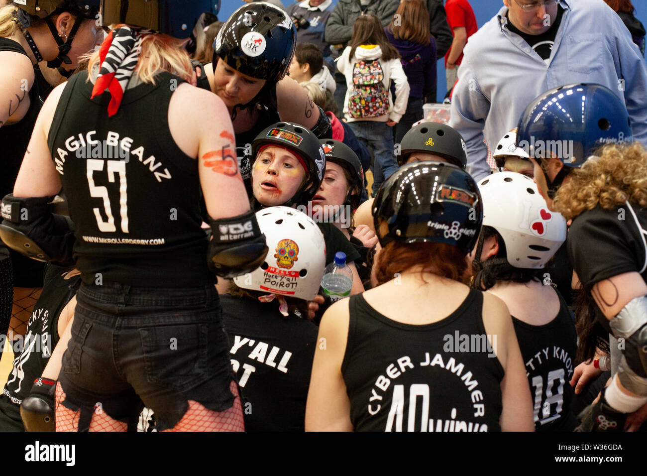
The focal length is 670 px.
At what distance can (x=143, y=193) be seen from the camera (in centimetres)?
175

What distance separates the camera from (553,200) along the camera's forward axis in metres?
2.22

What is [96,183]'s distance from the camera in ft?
5.82

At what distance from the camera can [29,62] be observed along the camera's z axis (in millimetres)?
2615

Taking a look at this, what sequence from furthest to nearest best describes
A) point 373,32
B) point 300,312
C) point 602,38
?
point 373,32 → point 602,38 → point 300,312

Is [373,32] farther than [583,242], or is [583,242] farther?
[373,32]

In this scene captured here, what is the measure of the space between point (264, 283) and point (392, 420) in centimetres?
88

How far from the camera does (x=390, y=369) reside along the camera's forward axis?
5.74 feet

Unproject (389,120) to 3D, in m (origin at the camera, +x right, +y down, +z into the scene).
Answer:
(0.71, -1.26, 7.20)

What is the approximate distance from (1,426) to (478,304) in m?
1.79

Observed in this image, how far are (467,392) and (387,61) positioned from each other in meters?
5.64

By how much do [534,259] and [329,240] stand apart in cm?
102

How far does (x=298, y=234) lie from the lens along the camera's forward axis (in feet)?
8.57

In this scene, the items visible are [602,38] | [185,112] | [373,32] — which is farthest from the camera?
[373,32]

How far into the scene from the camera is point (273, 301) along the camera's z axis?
250 centimetres

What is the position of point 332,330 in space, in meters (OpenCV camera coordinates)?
(0.02, 0.25, 1.83)

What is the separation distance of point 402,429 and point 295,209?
1423 millimetres

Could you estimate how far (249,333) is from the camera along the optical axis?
2379mm

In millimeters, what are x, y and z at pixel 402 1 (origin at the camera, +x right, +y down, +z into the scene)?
(876, -2611, 7398)

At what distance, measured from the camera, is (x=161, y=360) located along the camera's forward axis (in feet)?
5.81

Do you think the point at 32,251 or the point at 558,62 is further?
the point at 558,62

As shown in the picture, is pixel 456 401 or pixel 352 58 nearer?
pixel 456 401

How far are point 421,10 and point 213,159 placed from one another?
6.20 meters
